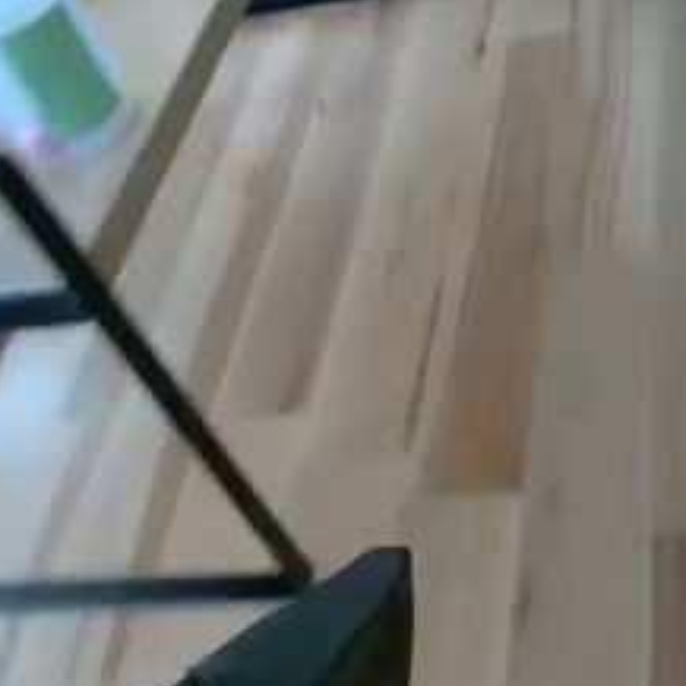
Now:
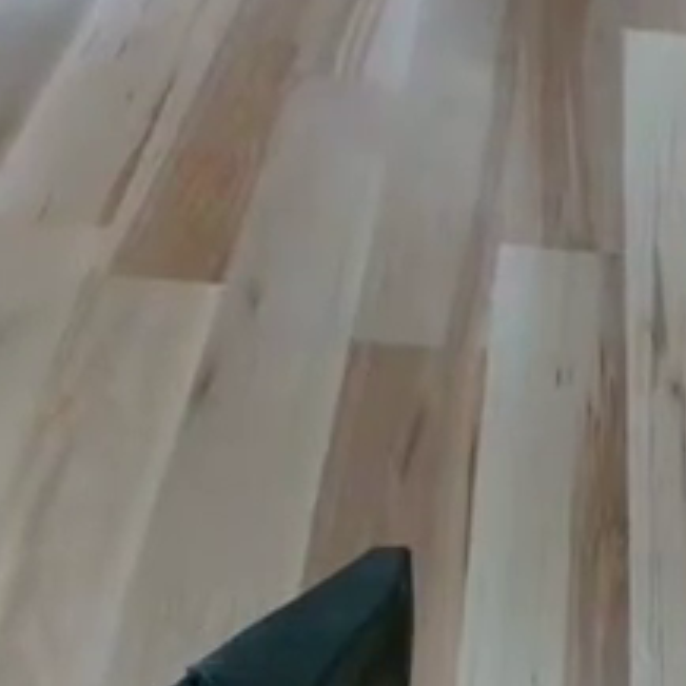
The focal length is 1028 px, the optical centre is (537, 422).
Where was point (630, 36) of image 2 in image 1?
out of view
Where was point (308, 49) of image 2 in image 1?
[555, 227]
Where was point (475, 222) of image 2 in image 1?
out of view
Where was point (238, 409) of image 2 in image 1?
[560, 625]
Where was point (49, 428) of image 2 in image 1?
hidden
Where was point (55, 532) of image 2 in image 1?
out of view
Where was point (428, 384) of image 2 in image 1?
out of view
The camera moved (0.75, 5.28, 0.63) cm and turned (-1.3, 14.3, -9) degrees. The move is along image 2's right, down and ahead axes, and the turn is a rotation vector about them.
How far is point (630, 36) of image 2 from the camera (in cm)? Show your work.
Same point in image 1: out of view, so can't triangulate
Estimated depth ≈ 43.5 cm
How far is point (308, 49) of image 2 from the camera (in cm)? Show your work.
Same point in image 1: (555, 227)
Lens distortion: small
With the camera's turn undone = (555, 227) rotated by (1.3, -14.3, 9) degrees = (328, 183)
Disparity in y = 183 - 49 = 134 px
Pixels from centre = 183 - 422 = -239 px
Depth = (focal length · move down - pixels from centre · move ahead) / disparity = (1028 · 5.28 - (-239) · 0.63) / 134 = (5427.84 - (-150.57)) / 134 = 5578.41 / 134 = 41.6 cm
